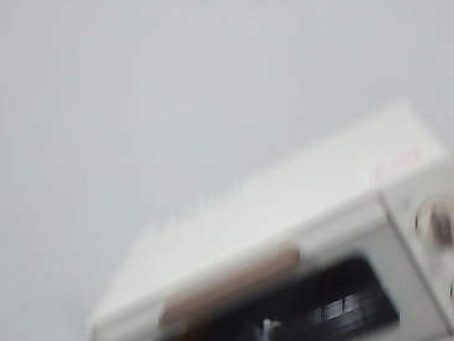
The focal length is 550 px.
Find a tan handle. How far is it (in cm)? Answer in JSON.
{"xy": [235, 282], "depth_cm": 46.3}
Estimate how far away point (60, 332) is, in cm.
99.1
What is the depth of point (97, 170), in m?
0.863
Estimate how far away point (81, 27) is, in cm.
77.7
